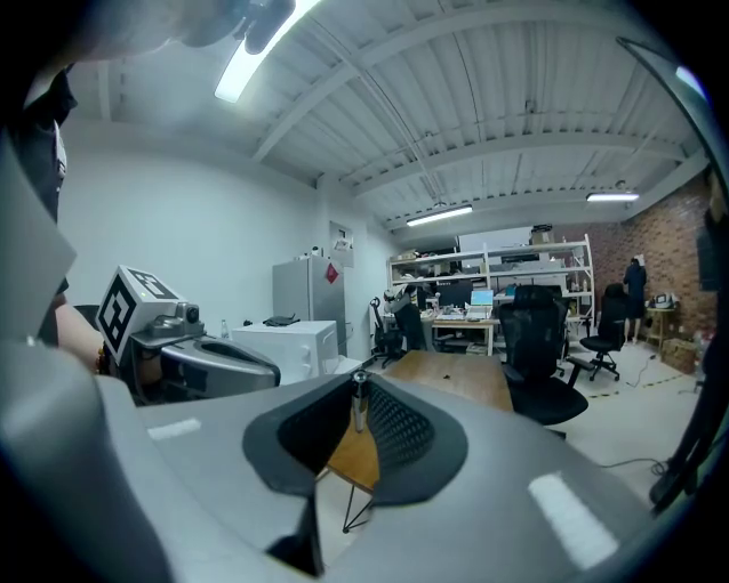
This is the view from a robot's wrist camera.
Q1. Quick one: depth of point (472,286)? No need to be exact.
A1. 249 cm

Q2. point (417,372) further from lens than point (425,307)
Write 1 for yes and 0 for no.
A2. 0

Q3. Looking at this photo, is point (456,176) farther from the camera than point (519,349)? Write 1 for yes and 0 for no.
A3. 1

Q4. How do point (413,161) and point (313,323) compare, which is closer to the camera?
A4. point (313,323)

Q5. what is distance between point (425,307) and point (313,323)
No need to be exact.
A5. 270 cm

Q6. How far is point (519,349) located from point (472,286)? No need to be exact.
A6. 175 cm

